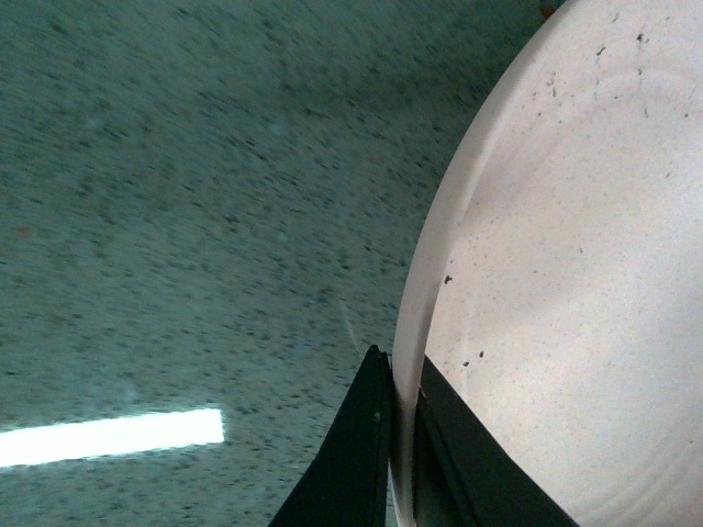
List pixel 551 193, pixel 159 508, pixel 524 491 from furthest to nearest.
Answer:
pixel 159 508, pixel 551 193, pixel 524 491

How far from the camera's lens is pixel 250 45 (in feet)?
0.505

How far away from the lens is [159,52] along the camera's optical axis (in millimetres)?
151

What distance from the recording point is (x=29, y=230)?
15.5cm

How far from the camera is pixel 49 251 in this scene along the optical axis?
157 millimetres

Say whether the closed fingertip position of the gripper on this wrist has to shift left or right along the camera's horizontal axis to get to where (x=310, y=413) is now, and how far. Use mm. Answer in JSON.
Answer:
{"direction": "left", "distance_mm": 25}

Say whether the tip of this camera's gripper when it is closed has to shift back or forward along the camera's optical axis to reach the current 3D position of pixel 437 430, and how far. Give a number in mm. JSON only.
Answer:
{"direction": "back", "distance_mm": 29}

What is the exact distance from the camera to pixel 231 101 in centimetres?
15.6

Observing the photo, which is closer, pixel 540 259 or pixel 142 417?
pixel 540 259

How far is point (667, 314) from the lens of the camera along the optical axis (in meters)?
0.141

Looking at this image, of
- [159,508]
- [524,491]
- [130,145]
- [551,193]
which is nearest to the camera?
[524,491]

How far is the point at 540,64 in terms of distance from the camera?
0.077m

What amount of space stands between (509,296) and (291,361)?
0.091 m

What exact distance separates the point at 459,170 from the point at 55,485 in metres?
0.194

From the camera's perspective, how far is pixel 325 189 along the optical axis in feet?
0.539

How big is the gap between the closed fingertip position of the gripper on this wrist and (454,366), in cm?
2.4

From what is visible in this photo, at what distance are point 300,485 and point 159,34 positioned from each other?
154mm

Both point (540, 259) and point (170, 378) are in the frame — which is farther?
point (170, 378)

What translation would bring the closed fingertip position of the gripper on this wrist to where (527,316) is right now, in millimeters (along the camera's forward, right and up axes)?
(20, 40, 8)

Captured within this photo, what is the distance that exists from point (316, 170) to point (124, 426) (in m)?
0.124

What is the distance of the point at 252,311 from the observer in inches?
6.62

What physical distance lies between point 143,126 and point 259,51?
0.049m

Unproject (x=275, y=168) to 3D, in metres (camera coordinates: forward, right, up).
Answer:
(0.161, -0.028, 0.037)

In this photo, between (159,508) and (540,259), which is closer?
(540,259)

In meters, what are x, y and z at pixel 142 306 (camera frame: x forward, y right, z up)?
(0.163, -0.078, -0.014)

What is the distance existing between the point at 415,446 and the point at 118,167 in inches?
5.46

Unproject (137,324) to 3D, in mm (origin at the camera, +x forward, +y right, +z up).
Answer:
(164, -80, -20)
